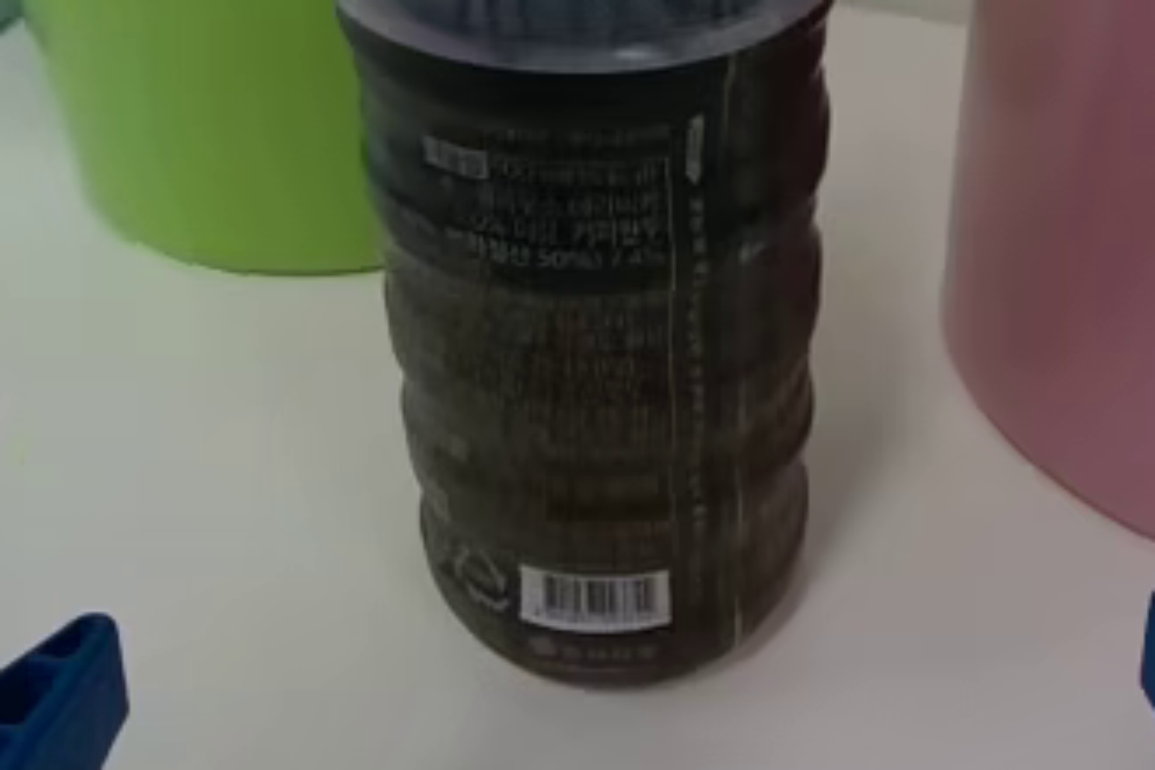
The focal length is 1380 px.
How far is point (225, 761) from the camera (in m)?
0.222
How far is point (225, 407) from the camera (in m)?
0.291
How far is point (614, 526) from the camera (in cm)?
20.4
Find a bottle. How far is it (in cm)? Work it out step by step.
Position in the image: (586, 68)
Edges: (351, 50), (824, 50)
Apparent span = 824 − 351 = 473 px
Physical span ≈ 6.0 cm
Depth = focal length × physical span / apparent span = 1380 × 6.0 / 473 = 17.5 cm
